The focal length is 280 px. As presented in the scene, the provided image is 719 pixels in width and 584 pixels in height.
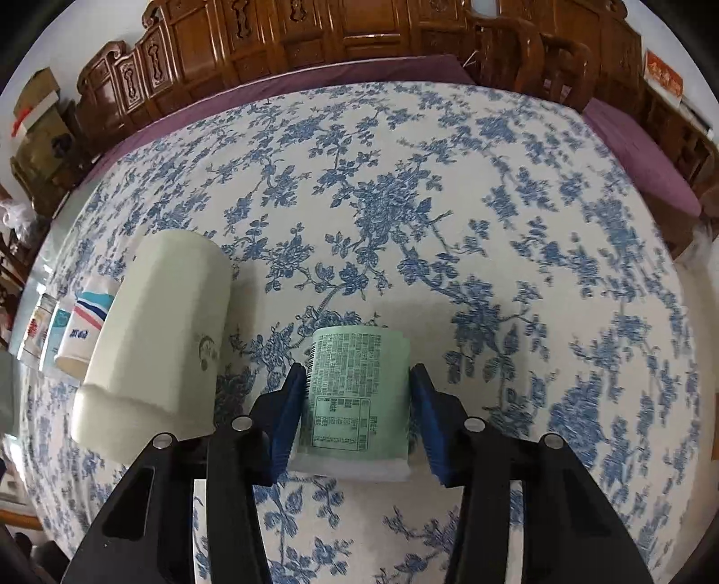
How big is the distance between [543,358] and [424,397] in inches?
4.07

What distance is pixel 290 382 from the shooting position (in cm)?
10.1

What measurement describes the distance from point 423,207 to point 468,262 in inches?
2.24

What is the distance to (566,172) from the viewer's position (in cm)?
20.5

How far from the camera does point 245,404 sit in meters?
0.15

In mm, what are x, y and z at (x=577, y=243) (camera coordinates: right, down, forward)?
(179, -48, 170)

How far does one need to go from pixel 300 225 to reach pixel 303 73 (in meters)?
0.86

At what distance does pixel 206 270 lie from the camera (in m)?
0.14

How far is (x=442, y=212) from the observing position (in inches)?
7.71

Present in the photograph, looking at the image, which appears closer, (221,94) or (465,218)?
(465,218)

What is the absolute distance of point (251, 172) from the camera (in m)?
0.25

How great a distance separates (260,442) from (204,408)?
7.4 centimetres

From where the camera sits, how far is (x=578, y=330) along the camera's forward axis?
143mm

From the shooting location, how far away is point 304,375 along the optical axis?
0.11 m

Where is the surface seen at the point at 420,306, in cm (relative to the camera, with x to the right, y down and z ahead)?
(3.8, 0.2, 16.7)

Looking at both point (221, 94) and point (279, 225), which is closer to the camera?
point (279, 225)

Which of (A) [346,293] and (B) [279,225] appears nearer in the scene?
(A) [346,293]
